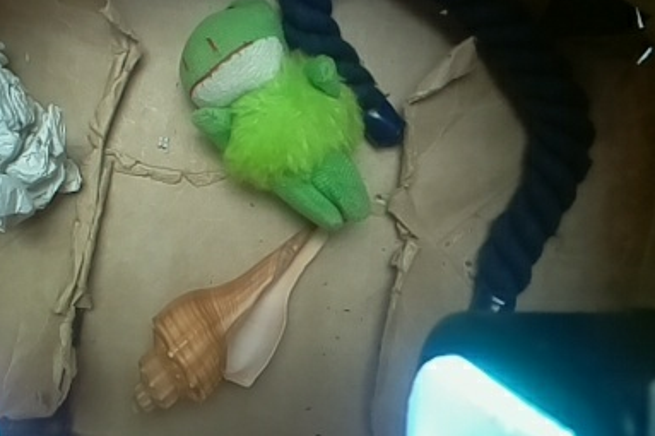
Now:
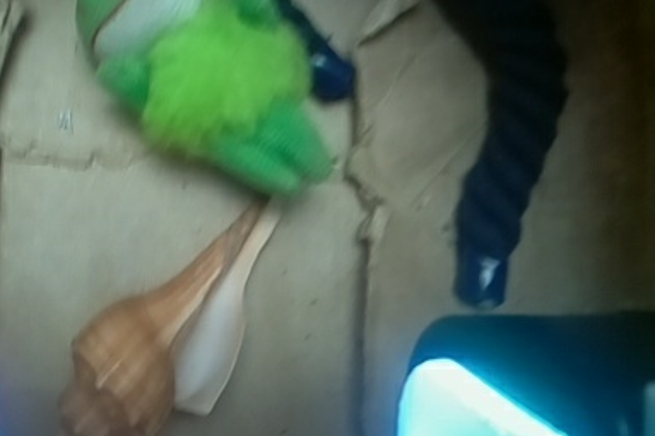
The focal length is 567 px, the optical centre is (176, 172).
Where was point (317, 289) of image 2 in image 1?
[350, 301]
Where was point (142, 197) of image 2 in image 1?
[217, 211]
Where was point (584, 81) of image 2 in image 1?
[608, 154]
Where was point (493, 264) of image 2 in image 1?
[502, 301]
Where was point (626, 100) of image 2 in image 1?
[641, 177]
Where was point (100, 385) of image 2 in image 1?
[171, 355]
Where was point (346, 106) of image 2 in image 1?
[395, 152]
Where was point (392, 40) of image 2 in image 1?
[442, 100]
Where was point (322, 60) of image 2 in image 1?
[378, 114]
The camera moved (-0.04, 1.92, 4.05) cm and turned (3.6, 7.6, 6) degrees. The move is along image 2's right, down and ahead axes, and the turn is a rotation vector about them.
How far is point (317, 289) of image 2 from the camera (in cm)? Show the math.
Match in image 1: (350, 301)
Lens distortion: small
Corrected for the turn = (350, 301) rotated by (-3.6, -7.6, -6) degrees = (287, 319)
Parallax in x = 287 - 317 = -30 px
Pixels from centre = 287 - 176 = 111 px
Depth = (focal length × move right - pixels from centre × move ahead) / parallax = (567 × (-0.04) - 111 × 4.05) / (-30) = (-22.68 - 449.55) / (-30) = -472.23 / (-30) = 15.7 cm
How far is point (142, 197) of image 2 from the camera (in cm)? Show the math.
Match in image 1: (217, 211)
Lens distortion: small
Corrected for the turn = (217, 211) rotated by (-3.6, -7.6, -6) degrees = (148, 246)
Parallax in y = 246 - 197 = 49 px
Pixels from centre = 246 - 172 = 74 px
Depth = (focal length × move down - pixels from centre × move ahead) / parallax = (567 × 1.92 - 74 × 4.05) / 49 = (1088.64 - 299.7) / 49 = 788.94 / 49 = 16.1 cm
